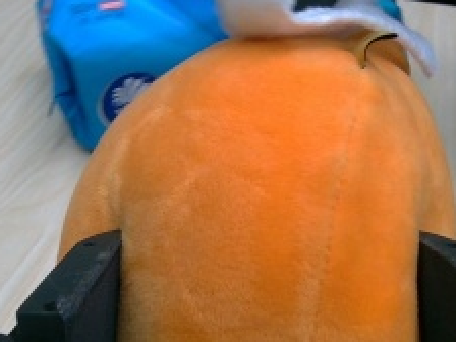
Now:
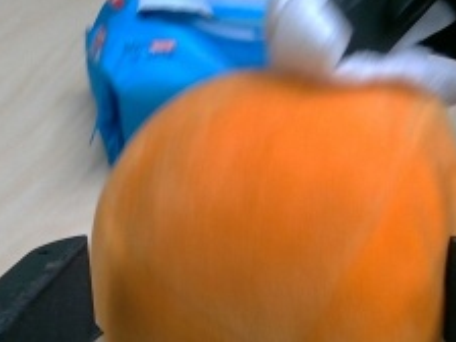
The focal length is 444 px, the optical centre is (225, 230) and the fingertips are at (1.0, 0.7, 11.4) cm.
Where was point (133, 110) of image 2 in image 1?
[89, 78]
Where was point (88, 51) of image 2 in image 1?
[41, 24]
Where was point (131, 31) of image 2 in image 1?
out of view
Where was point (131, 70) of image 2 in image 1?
[81, 34]
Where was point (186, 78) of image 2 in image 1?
[139, 37]
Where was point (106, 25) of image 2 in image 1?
out of view
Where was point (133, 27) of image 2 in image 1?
out of view
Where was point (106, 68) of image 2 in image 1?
[56, 34]
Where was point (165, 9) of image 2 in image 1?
out of view
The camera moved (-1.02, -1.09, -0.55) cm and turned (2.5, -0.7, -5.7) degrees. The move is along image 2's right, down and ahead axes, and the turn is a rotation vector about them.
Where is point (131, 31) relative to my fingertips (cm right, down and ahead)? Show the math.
In image 1: out of view, so can't triangulate
Depth by eye ≈ 22.9 cm
Right of the camera = (x - centre x) * depth / focal length = (131 - 225) * 22.9 / 444 = -4.8 cm
Down from the camera = (y - centre y) * depth / focal length = (31 - 230) * 22.9 / 444 = -10.3 cm
From the fingertips = (right, down, depth) - fingertips = (-4.8, -10.3, 22.9) - (1.0, 0.7, 11.4) = (-5.8, -11.0, 11.5) cm
Is that point where the fingertips would close? no
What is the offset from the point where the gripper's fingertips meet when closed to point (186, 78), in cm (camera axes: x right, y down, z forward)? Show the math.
In image 1: (139, 37)
Lens distortion: small
Without the rotation = (139, 37) rotated by (-2.5, 0.7, 5.7) degrees = (164, 53)
Shift in y = 53 - 78 = -25 px
Pixels from centre = 53 - 230 = -177 px
Depth = (focal length * move down - pixels from centre * move ahead) / shift = (444 * (-1.09) - (-177) * (-0.55)) / (-25) = (-483.96 - 97.35) / (-25) = -581.31 / (-25) = 23.3 cm
Right of the camera = (x - centre x) * depth / focal length = (186 - 225) * 23.3 / 444 = -2.0 cm
Down from the camera = (y - centre y) * depth / focal length = (78 - 230) * 23.3 / 444 = -8.0 cm
From the fingertips = (right, down, depth) - fingertips = (-2.0, -8.0, 23.3) - (1.0, 0.7, 11.4) = (-3.0, -8.7, 11.9) cm
Is that point where the fingertips would close? no
